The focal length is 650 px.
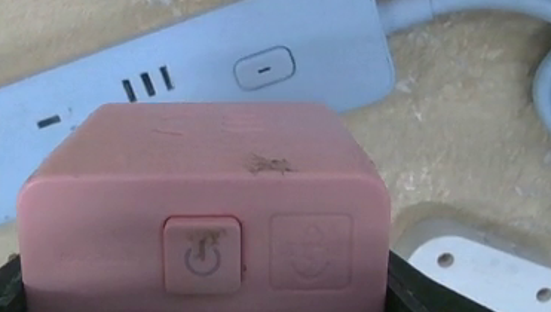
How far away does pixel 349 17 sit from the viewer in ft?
0.646

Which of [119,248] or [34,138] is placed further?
[34,138]

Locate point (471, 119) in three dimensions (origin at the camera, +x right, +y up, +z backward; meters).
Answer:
(0.069, 0.013, -0.238)

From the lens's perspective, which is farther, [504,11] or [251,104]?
[504,11]

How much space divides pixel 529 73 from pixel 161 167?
0.564 feet

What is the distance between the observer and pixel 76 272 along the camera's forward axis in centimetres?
9.8

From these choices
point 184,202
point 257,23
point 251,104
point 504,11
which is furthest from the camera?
point 504,11

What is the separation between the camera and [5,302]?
0.310ft

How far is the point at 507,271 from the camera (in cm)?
24.1

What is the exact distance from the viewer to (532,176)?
0.806 ft

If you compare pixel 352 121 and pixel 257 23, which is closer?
pixel 257 23

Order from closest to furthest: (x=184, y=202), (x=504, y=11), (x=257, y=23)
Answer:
(x=184, y=202), (x=257, y=23), (x=504, y=11)

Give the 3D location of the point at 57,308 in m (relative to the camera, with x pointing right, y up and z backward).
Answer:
(-0.034, -0.024, -0.098)

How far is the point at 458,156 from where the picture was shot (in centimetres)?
24.2

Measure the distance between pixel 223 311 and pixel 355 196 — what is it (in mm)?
27

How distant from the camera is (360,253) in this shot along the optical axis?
10.1cm

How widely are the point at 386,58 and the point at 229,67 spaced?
1.91 inches

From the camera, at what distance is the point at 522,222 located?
0.827 feet

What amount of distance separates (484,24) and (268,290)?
0.159 metres

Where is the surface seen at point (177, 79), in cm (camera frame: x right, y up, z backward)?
(-3.1, 2.4, -20.0)

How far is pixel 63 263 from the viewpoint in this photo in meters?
0.097

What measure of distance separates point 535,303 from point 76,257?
0.649 feet
